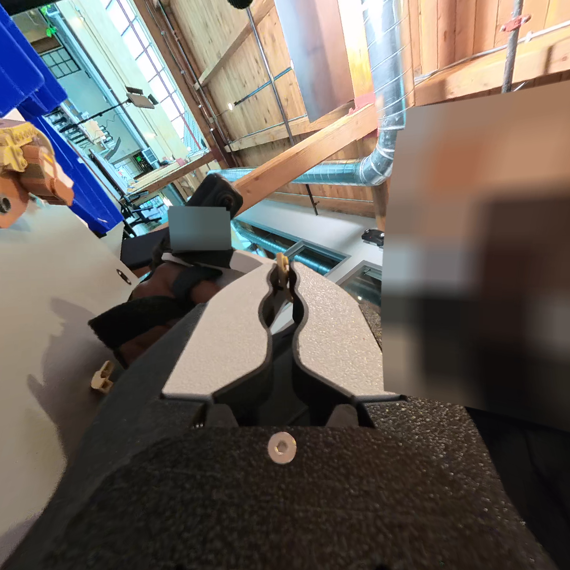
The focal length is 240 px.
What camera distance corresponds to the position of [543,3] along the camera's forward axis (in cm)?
141.1

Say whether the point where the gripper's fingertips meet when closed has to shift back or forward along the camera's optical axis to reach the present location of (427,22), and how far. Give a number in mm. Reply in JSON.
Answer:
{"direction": "forward", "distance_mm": 1723}

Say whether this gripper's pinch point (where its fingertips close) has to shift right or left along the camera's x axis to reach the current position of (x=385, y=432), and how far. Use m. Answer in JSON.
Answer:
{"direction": "right", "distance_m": 0.024}

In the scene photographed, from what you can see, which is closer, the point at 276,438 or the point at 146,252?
the point at 276,438

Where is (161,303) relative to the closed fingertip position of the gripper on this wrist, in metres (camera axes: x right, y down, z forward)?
(-0.083, 0.024, 0.019)

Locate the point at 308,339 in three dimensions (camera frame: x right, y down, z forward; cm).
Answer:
(0.8, 1.8, 7.9)

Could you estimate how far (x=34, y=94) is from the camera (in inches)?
18.55

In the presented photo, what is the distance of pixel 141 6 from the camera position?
399.6 cm

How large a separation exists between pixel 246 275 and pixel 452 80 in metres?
2.384

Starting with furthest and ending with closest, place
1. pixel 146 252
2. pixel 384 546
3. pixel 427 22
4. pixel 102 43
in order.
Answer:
1. pixel 102 43
2. pixel 427 22
3. pixel 146 252
4. pixel 384 546

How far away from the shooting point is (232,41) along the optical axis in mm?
3281

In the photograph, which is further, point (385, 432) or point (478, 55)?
point (478, 55)

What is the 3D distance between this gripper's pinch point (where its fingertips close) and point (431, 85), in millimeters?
2413

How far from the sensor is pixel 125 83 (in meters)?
4.594

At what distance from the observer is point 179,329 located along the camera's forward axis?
0.083 m

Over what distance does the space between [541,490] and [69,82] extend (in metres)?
7.007

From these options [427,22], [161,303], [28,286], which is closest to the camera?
[161,303]

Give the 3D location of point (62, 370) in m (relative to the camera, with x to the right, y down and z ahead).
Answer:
(-0.147, 0.057, 0.158)

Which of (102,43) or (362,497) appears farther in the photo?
(102,43)

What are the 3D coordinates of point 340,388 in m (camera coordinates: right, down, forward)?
(0.015, 0.028, 0.064)

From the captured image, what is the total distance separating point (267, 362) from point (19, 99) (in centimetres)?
36.1

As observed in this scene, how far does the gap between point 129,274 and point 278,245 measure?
4524 millimetres

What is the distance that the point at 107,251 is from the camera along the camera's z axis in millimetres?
442

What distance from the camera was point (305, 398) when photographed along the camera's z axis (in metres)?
0.074

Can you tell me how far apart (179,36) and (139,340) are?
6.506m

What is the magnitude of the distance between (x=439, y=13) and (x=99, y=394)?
2944 millimetres

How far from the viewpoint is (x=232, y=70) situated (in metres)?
4.074
